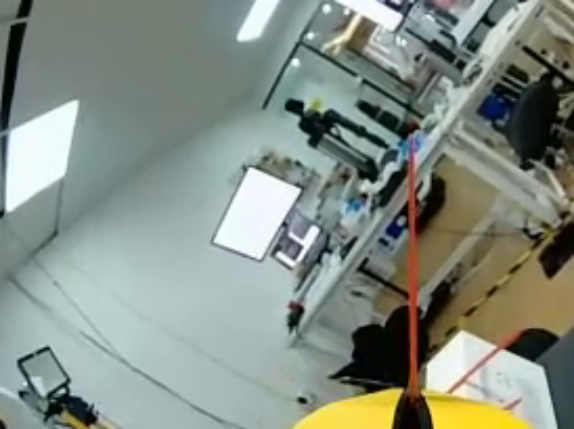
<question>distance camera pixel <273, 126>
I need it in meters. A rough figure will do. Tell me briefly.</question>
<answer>Close to 6.1 meters.</answer>
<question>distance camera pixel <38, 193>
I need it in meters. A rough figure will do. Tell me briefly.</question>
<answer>Close to 2.7 meters.</answer>
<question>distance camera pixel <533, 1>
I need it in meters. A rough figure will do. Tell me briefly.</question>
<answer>Close to 1.4 meters.</answer>
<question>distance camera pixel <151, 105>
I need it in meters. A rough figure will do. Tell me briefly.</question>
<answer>Close to 3.7 meters.</answer>
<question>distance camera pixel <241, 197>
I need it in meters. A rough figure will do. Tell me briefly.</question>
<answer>Close to 2.6 meters.</answer>
